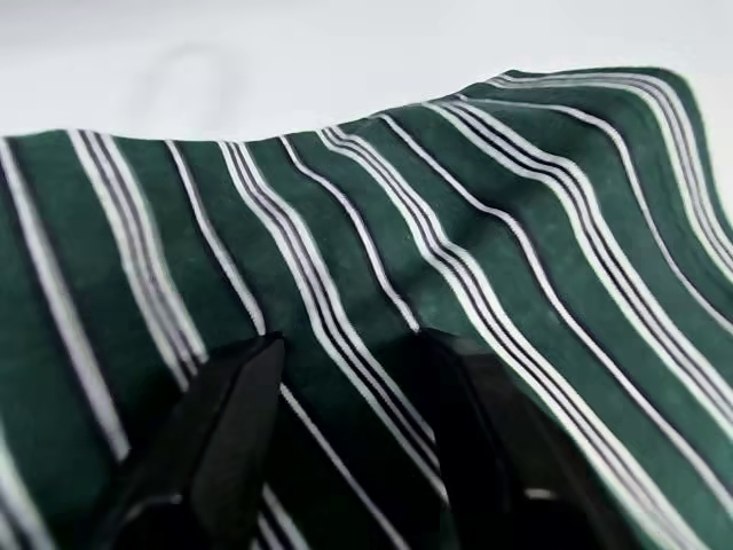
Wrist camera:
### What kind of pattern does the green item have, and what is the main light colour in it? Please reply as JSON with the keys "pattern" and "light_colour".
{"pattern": "stripes", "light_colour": "white"}

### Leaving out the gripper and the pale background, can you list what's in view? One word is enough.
Cloth

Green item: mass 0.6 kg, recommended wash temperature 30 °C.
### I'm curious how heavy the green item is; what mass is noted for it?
The green item's noted mass is 0.6 kg.

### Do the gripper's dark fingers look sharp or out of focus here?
The gripper's fingers look blurry and out of focus.

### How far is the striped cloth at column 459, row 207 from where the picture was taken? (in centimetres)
13 centimetres.

